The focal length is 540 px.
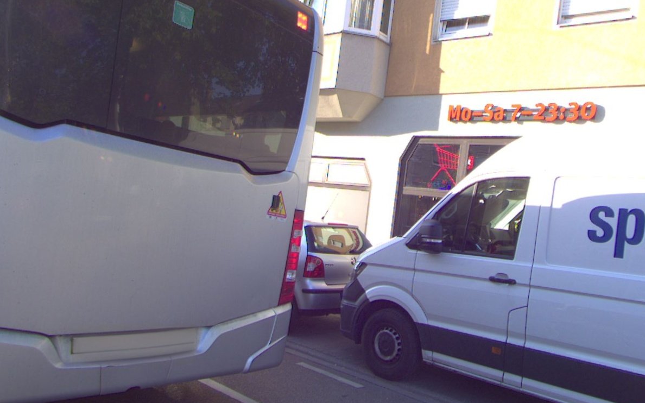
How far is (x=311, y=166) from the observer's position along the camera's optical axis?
403 centimetres

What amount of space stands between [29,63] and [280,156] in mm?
1608

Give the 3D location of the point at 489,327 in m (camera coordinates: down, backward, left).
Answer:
(1.07, -4.58, -1.47)

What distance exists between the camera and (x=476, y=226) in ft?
16.9

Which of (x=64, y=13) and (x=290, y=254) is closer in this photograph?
(x=64, y=13)

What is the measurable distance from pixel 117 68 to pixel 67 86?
269 millimetres

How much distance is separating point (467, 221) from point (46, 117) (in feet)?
11.3

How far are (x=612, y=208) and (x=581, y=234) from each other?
0.30 meters

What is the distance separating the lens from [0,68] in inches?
100

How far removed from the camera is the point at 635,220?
12.8 ft

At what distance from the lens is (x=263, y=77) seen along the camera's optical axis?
11.9ft

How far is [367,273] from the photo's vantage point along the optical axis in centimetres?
563

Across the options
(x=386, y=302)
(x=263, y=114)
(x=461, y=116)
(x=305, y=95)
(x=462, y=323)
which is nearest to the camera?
(x=263, y=114)

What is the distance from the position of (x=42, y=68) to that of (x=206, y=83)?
89 cm

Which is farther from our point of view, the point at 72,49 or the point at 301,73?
the point at 301,73

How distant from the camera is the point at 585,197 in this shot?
418cm

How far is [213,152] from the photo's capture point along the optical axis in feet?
11.1

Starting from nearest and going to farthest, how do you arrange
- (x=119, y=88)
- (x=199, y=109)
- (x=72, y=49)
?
(x=72, y=49) → (x=119, y=88) → (x=199, y=109)

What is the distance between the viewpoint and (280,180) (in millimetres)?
3825

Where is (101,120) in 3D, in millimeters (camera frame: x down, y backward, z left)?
(-394, -2855, 1116)

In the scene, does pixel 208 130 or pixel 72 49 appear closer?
pixel 72 49

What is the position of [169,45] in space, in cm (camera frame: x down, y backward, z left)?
(-83, -312, 85)

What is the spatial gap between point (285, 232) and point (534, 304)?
7.14 ft
